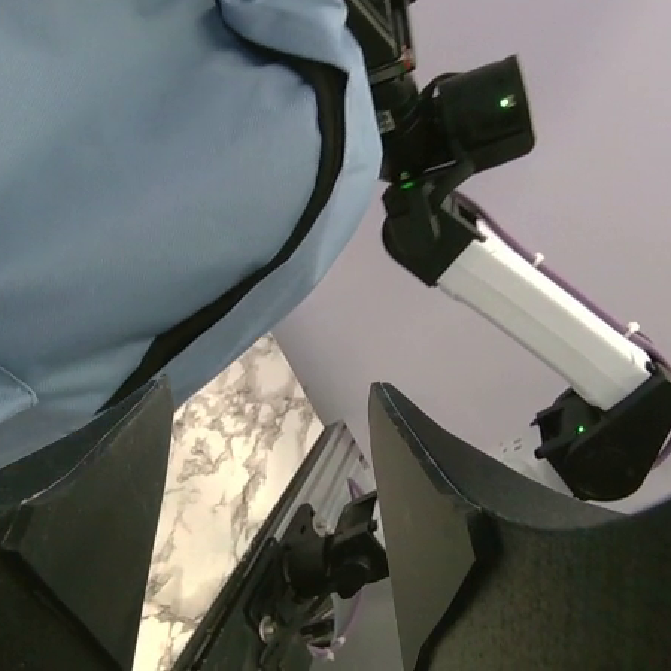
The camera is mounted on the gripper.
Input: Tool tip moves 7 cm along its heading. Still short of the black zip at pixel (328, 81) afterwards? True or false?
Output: true
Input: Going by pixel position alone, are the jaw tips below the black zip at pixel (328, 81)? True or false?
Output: True.
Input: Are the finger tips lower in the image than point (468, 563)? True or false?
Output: False.
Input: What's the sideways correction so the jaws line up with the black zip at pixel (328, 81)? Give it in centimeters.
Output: About 2.2 cm to the right, I think.
